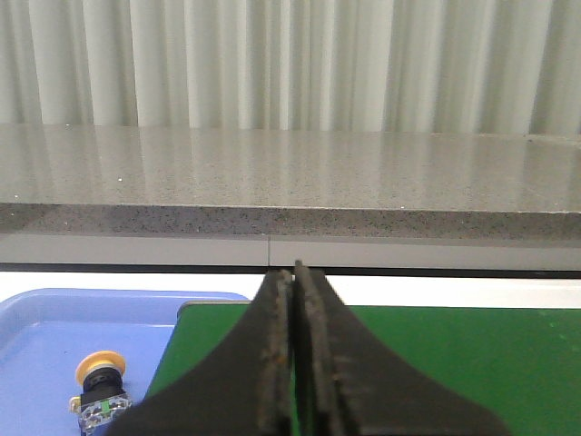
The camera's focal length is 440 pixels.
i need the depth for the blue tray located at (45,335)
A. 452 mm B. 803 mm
A
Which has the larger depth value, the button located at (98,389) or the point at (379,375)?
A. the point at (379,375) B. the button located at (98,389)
B
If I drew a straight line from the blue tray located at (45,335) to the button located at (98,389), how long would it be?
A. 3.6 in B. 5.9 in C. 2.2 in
B
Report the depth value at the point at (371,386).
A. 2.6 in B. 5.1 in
A
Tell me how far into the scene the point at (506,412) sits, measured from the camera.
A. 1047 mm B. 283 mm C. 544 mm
B
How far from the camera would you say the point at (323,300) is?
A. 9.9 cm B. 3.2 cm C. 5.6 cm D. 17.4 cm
A
